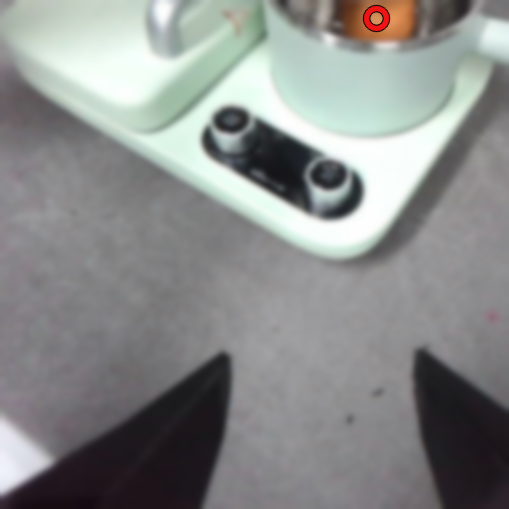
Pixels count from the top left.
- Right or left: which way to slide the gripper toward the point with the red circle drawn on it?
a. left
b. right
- b
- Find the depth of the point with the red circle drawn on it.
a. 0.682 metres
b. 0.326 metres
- b
